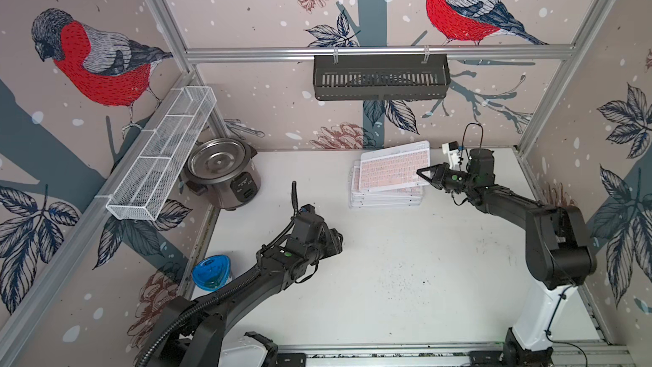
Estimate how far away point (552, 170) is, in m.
1.11
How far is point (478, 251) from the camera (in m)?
0.95
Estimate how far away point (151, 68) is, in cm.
83.9
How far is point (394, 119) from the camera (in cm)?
118.7
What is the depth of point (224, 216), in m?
1.05
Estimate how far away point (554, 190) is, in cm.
106.3
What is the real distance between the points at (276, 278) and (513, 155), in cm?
104.3
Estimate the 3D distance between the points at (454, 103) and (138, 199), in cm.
100.9
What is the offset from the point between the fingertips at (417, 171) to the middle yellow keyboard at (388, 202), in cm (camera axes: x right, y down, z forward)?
-8.0, 10.5, 11.3
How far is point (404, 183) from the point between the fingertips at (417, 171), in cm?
5.5
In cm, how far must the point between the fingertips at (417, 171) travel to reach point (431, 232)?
21.4
